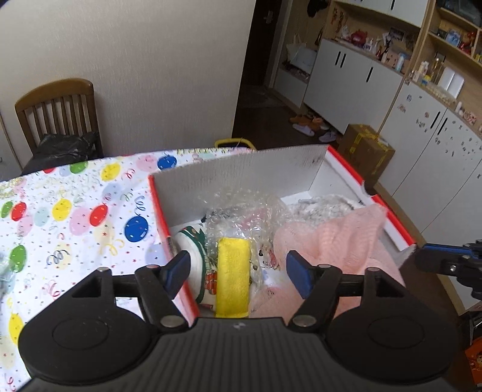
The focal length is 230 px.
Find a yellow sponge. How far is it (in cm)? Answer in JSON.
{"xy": [233, 251], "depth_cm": 24.4}
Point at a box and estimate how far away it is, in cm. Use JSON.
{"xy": [362, 147], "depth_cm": 146.6}
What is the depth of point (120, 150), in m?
1.082
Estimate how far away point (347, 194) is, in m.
0.327
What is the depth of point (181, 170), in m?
0.255
